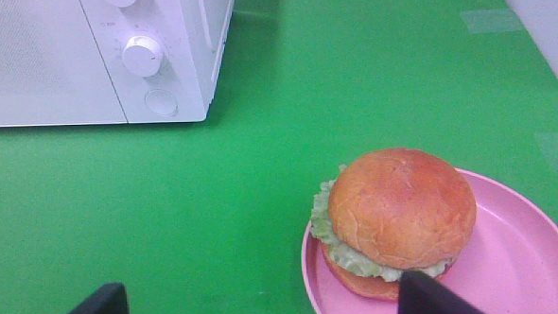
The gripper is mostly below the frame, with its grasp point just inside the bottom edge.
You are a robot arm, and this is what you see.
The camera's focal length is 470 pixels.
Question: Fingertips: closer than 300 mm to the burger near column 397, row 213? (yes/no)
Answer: yes

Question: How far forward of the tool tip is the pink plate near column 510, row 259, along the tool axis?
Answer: 24.5 cm ahead.

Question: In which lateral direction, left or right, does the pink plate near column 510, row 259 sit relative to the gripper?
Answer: From what I can see, right.

